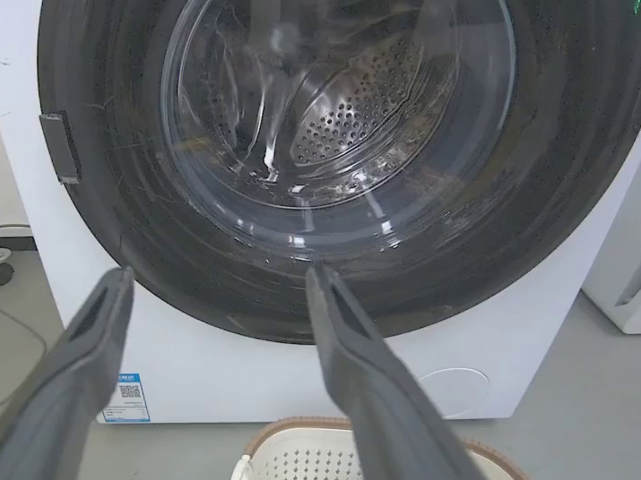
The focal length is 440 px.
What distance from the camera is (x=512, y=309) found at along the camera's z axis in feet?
1.83

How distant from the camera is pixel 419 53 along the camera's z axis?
1.403 ft

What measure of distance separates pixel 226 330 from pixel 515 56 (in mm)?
373

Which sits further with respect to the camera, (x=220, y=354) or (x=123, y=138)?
(x=220, y=354)

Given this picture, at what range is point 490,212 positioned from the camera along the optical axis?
0.45 metres

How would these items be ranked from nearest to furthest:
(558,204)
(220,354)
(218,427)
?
(558,204) → (220,354) → (218,427)

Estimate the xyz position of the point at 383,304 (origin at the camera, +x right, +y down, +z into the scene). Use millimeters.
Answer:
(61, 68, 476)

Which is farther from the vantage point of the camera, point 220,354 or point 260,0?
point 220,354

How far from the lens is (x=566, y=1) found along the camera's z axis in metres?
0.36

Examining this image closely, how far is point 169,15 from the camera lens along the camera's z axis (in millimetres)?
338

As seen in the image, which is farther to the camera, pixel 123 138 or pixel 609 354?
pixel 609 354

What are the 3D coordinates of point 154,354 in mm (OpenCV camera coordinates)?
(-209, 146, 521)

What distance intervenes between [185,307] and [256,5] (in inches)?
11.67

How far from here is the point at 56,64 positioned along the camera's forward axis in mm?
305

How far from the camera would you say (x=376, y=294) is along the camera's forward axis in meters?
0.47

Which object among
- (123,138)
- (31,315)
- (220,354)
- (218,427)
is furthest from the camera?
(31,315)

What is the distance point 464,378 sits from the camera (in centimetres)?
61.9

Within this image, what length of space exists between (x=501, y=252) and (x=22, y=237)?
1.01 meters

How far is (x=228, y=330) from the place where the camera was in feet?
1.55

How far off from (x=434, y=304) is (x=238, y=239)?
21.3cm

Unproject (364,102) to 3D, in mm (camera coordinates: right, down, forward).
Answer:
(40, -134, 449)

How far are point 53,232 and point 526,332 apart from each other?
562 millimetres

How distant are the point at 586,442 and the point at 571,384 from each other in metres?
0.11
